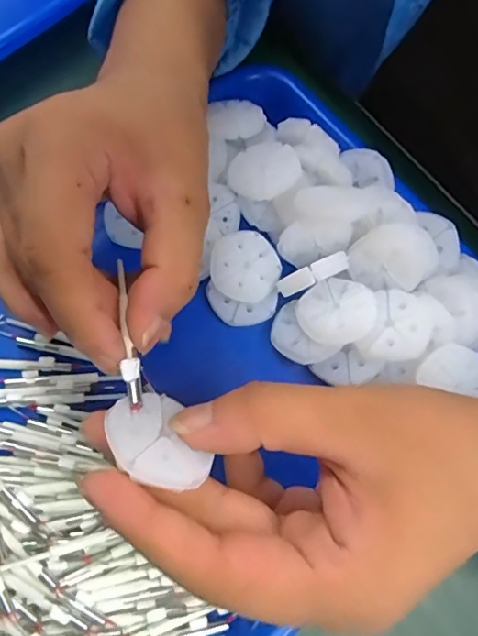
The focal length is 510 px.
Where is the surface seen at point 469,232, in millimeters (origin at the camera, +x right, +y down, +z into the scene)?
(138, -52, 339)

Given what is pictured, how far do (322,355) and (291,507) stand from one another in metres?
0.086

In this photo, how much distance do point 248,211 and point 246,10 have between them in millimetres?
113

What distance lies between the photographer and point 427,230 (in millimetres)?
288

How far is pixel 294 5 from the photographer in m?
0.343

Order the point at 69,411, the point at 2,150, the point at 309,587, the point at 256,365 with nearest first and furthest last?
the point at 309,587 < the point at 2,150 < the point at 69,411 < the point at 256,365

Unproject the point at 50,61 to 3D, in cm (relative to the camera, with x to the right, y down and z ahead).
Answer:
(-12.8, -17.4, 33.4)

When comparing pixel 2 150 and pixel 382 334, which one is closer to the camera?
pixel 2 150

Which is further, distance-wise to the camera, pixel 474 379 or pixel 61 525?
pixel 474 379

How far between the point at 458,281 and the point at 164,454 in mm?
187

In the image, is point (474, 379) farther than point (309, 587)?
Yes

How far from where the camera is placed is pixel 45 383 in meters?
0.256

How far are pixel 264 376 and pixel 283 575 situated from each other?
0.462ft

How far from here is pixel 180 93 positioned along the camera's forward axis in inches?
8.63

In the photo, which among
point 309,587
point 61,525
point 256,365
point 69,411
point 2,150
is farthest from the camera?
point 256,365

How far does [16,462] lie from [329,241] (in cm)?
19.7

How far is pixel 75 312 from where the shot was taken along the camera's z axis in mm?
164

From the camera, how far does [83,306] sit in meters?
0.165

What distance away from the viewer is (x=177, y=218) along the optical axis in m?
0.194

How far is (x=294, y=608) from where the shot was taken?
148 mm

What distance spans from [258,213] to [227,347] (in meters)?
0.077

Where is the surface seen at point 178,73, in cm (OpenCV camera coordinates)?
(-2.7, -10.7, 22.4)

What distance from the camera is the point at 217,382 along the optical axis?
0.280 m
